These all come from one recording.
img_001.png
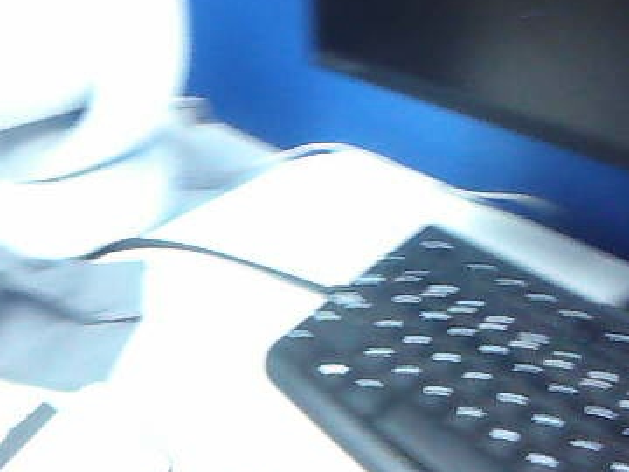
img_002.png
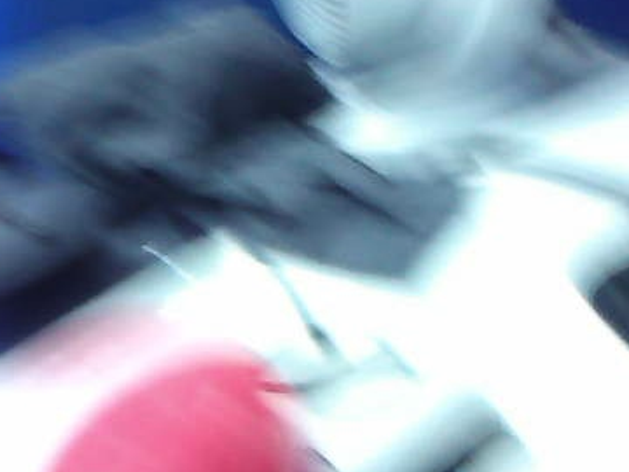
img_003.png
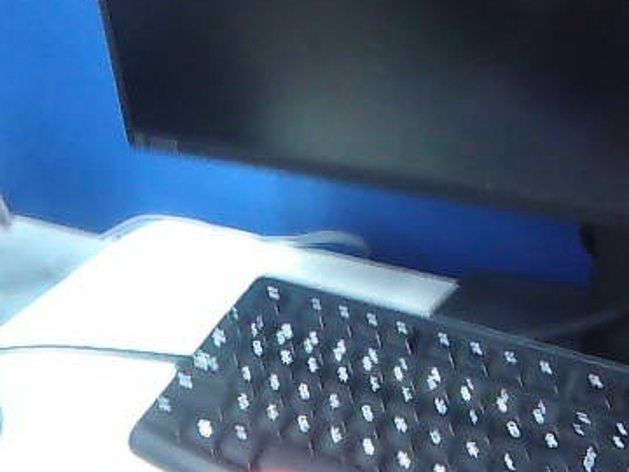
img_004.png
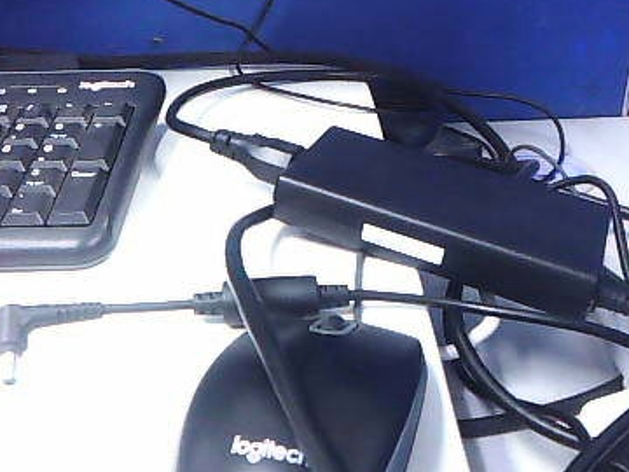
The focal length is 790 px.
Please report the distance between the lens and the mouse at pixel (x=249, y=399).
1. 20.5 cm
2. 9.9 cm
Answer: 1
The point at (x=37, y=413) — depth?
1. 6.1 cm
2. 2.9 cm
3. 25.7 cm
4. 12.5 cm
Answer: 3
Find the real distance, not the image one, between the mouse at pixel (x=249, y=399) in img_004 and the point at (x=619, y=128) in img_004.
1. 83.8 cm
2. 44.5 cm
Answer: 2
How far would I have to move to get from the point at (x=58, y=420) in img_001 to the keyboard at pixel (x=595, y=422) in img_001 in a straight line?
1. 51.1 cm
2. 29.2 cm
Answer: 2
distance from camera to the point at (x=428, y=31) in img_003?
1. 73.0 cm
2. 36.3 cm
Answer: 2
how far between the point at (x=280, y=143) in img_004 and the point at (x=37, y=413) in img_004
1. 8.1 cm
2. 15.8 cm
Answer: 2
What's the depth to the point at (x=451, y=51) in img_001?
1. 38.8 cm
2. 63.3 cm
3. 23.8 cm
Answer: 1
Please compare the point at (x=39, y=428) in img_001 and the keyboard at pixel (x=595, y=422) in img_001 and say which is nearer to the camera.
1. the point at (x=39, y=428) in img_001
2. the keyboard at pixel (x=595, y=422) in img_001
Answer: 1
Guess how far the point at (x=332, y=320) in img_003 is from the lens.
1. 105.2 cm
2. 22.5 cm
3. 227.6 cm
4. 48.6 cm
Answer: 4
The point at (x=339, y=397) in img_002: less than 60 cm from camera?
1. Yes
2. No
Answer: 1
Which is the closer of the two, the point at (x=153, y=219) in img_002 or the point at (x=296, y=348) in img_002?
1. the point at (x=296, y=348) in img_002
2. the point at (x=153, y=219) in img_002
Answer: 1
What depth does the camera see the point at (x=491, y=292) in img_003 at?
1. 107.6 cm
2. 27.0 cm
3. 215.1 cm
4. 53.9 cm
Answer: 4
